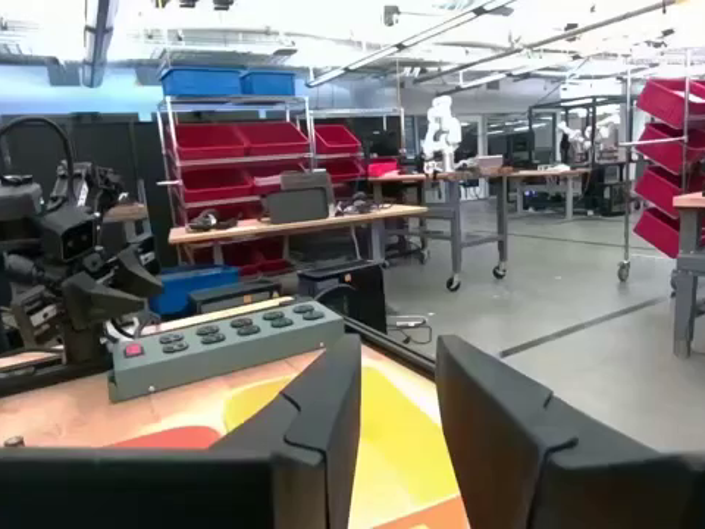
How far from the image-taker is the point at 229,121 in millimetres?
3767

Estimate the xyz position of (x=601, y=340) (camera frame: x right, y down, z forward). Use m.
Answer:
(1.384, 0.421, 2.629)

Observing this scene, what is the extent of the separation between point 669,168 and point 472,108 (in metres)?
3.008

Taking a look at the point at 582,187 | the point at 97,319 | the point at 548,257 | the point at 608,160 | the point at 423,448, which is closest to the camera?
the point at 423,448

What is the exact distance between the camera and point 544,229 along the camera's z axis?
552.5 cm

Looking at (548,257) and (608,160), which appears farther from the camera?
(608,160)

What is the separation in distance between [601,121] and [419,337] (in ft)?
13.792

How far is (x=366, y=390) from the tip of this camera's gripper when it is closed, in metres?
0.340

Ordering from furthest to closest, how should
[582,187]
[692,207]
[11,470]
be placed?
[582,187] > [692,207] > [11,470]

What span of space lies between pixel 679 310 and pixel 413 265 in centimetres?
247.3

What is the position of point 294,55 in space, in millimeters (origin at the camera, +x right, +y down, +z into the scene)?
(-596, -2147, 4874)

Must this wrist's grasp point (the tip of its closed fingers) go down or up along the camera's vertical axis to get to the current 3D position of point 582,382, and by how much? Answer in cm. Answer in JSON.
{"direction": "down", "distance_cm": 53.1}

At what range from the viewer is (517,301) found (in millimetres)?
3328

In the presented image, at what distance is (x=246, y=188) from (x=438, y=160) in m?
1.455

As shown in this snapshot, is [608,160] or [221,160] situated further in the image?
[608,160]

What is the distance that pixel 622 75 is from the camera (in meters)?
5.377

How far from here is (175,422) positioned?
1.705 ft

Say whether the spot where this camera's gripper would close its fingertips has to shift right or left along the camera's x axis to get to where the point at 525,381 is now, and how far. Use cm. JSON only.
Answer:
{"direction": "right", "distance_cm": 1.9}

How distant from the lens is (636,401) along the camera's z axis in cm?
200.0

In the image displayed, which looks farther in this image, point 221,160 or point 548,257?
point 548,257

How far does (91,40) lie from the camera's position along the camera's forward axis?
4057mm

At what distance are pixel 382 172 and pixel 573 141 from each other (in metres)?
2.817

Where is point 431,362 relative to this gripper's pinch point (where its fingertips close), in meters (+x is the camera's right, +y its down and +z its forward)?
(0.086, 0.102, 0.478)

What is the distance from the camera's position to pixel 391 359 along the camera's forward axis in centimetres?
63.6

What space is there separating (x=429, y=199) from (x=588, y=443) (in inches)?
164.10

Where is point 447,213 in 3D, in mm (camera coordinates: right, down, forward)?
(713, -381, 3588)

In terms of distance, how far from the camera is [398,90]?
5.321 m
